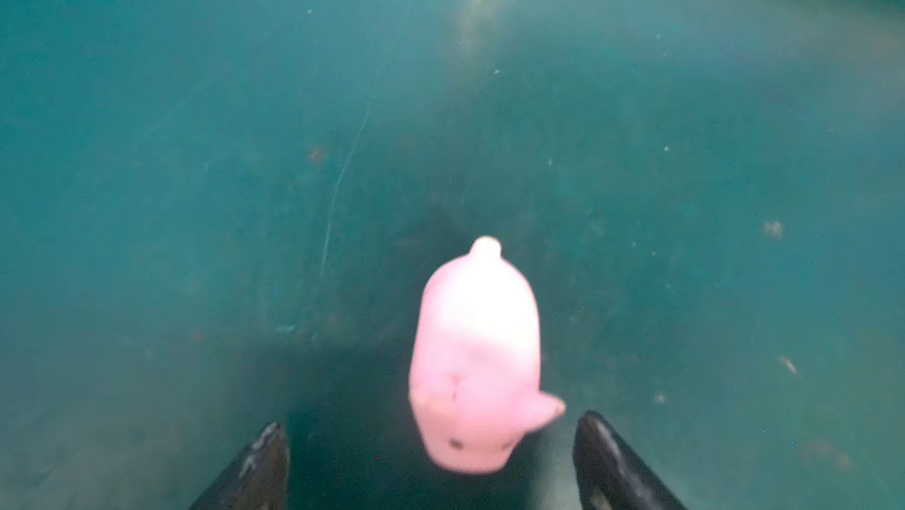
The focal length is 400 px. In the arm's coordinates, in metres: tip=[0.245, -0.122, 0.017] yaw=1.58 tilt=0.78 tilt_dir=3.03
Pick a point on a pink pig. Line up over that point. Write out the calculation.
Pink pig: pixel (478, 401)
Where the gripper would land: (424, 437)
Error right in the image ≈ 0.009 m
Error up in the image ≈ 0.009 m
Image right, in the arm's axes = (cos(yaw), sin(yaw)) = (cos(1.58), sin(1.58)) = (-0.009, 1.000)
Image up, in the arm's axes = (-sin(yaw), cos(yaw)) = (-1.000, -0.009)
Move = error right × image right + error up × image up = 0.009 × (-0.009, 1.000) + 0.009 × (-1.000, -0.009) = (-0.009, 0.009) m
Target = tip + move = (0.245, -0.122) + (-0.009, 0.009) = (0.236, -0.113) m
Distance to move = √((-0.009)² + 0.009²) = 0.013 m
Lined up before the move (within 0.02 m)? 0.013 < 0.02, so yes
